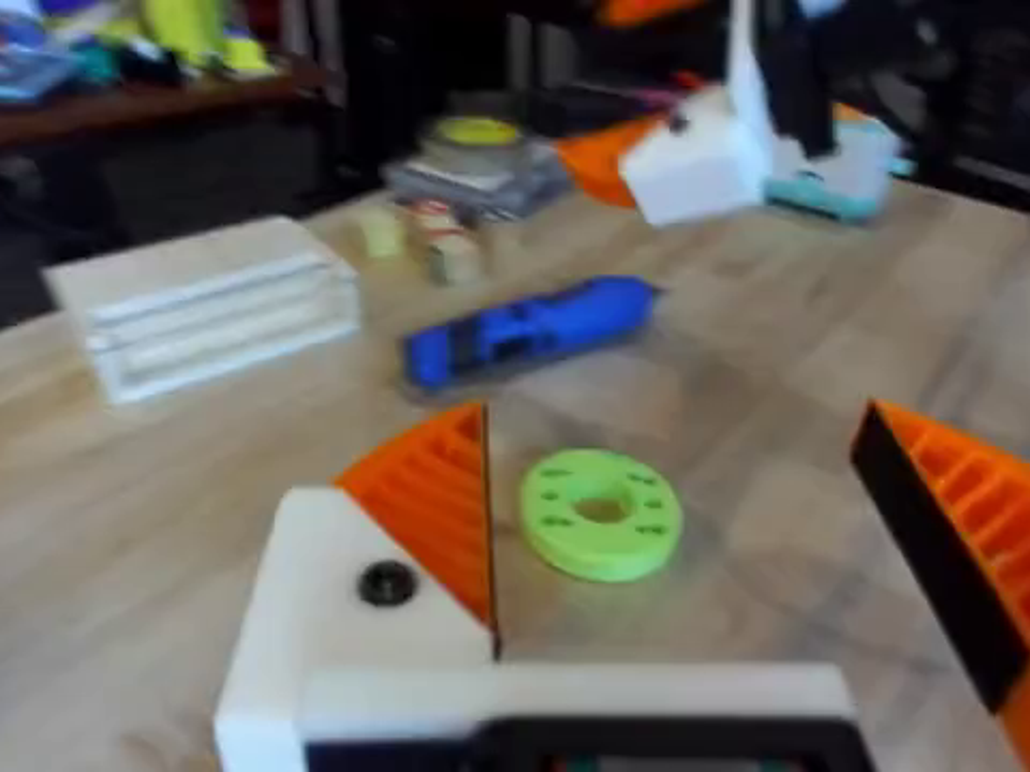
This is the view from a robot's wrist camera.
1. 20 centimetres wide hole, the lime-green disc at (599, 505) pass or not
Yes
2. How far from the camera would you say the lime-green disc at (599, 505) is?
453 millimetres
